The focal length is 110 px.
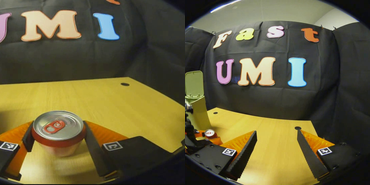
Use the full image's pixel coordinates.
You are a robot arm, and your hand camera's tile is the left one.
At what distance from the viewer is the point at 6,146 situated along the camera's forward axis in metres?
0.056

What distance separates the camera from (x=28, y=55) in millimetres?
529

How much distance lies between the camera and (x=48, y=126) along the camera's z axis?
0.116 metres

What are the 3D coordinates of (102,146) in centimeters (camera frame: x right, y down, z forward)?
(1.3, 5.6, 8.6)

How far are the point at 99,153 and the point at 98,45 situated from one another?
70.8 centimetres

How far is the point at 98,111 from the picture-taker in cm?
43.7

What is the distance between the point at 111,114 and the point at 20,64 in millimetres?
634

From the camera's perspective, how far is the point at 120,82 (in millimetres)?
779

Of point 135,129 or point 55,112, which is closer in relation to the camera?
point 55,112

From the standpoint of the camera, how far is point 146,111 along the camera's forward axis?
1.502ft

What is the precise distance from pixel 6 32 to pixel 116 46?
0.763 m

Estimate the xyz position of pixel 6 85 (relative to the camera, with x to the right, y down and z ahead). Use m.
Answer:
(-0.601, -0.046, 0.557)

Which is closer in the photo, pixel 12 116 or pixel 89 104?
pixel 12 116

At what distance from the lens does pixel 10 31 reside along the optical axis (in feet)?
1.269

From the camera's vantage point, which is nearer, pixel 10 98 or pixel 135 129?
pixel 135 129

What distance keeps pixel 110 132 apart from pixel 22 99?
19.04 inches

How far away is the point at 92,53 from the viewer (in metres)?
0.674
